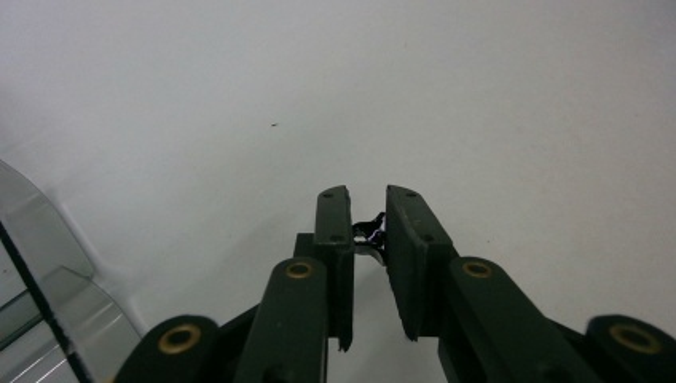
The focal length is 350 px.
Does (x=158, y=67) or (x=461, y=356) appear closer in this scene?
(x=461, y=356)

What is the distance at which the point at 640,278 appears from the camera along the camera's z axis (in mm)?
131

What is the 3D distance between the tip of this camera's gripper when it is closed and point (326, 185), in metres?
0.041

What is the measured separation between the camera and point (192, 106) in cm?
17.1

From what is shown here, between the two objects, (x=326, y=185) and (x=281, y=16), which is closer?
(x=326, y=185)

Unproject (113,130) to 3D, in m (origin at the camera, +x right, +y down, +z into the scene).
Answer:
(-0.106, -0.029, 0.163)

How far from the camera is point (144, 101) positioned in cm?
17.2

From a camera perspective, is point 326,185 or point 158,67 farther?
point 158,67

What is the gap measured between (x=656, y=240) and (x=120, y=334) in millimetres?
207

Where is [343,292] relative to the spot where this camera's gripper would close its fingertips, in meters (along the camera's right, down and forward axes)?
(-0.009, 0.016, -0.034)

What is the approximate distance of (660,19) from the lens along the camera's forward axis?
0.216 m

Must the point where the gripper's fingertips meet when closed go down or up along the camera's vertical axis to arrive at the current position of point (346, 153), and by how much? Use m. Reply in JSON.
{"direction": "up", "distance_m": 0.023}

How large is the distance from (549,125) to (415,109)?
66mm

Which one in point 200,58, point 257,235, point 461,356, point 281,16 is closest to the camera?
point 461,356

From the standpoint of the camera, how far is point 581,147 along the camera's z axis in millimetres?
162

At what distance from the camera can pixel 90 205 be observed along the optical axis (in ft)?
0.470

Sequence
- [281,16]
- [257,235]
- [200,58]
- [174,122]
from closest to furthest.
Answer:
1. [257,235]
2. [174,122]
3. [200,58]
4. [281,16]

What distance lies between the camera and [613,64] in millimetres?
193

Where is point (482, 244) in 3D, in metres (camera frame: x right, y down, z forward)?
(0.058, 0.021, 0.137)

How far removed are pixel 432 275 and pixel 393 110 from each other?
113 mm

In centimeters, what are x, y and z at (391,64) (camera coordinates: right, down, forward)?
(3.0, -6.9, 18.9)

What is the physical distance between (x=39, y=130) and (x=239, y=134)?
0.316 feet

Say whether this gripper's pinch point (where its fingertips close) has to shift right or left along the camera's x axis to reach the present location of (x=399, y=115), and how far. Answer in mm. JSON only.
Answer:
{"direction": "right", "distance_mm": 20}

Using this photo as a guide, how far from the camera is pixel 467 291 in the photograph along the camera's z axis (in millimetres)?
64

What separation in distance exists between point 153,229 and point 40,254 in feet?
0.135

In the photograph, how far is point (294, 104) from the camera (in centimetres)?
17.2

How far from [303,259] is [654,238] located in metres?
0.151
